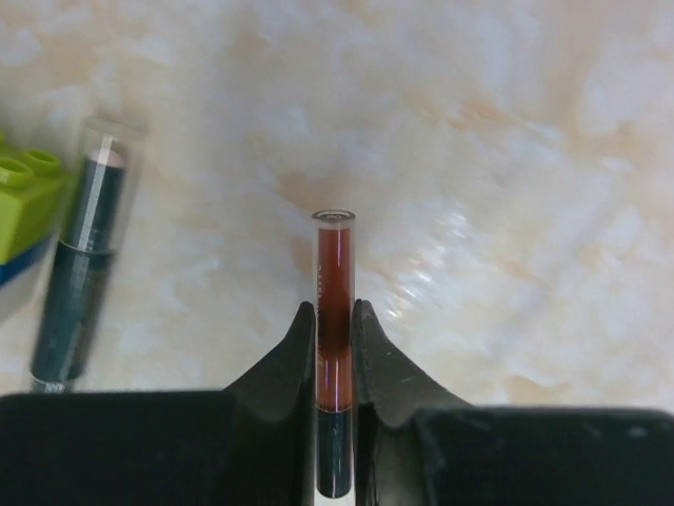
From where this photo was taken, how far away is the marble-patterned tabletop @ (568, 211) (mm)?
163 mm
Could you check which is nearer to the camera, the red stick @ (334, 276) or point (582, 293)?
the red stick @ (334, 276)
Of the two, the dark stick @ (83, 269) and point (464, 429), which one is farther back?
the dark stick @ (83, 269)
